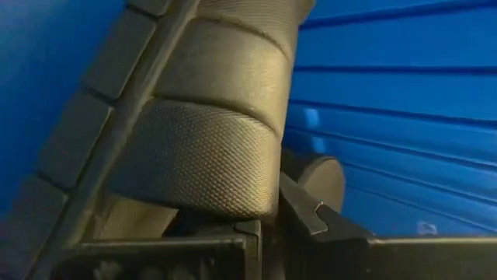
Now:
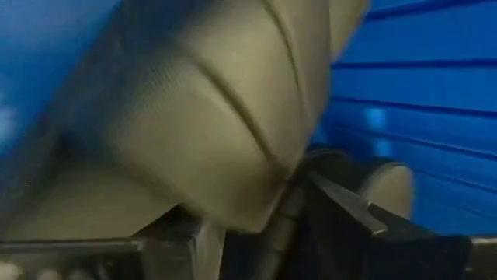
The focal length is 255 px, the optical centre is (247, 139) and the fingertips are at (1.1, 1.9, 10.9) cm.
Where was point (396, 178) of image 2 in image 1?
[328, 170]
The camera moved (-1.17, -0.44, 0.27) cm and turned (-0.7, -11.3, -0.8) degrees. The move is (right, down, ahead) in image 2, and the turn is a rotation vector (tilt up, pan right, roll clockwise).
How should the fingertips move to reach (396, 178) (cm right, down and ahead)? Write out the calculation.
Match in image 1: (328, 170)
Lens distortion: small, but the point shifts too little to triangulate reliably
Depth ≈ 18.0 cm
Right of the camera ≈ 10.7 cm
Down from the camera ≈ 2.8 cm
From the fingertips = (right, down, depth) - fingertips = (10.7, 2.8, 18.0) - (1.1, 1.9, 10.9) = (9.6, 0.9, 7.1) cm
Between the fingers? no
